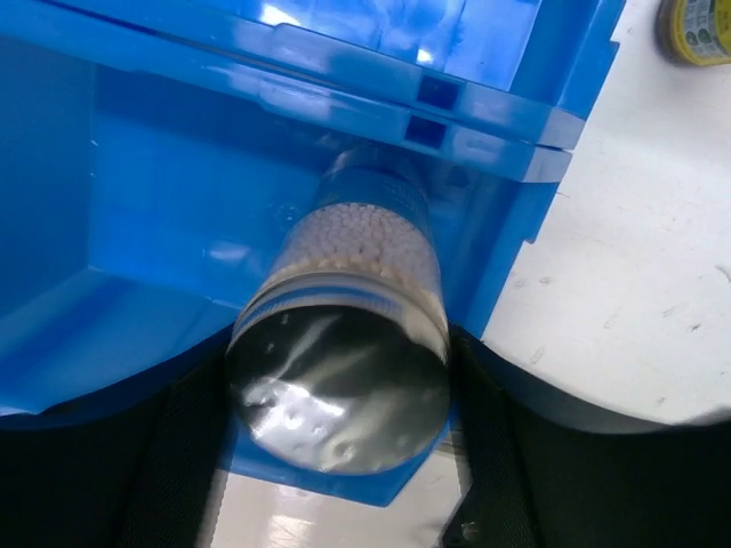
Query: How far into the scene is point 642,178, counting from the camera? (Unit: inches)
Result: 9.4 in.
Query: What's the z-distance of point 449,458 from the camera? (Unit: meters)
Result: 0.314 m.
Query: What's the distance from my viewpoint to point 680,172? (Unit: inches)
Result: 9.3 in.
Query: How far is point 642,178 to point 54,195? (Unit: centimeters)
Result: 30.4 cm.
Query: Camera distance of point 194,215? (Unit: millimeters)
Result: 253 mm.
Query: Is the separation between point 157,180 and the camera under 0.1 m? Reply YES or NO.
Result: NO.
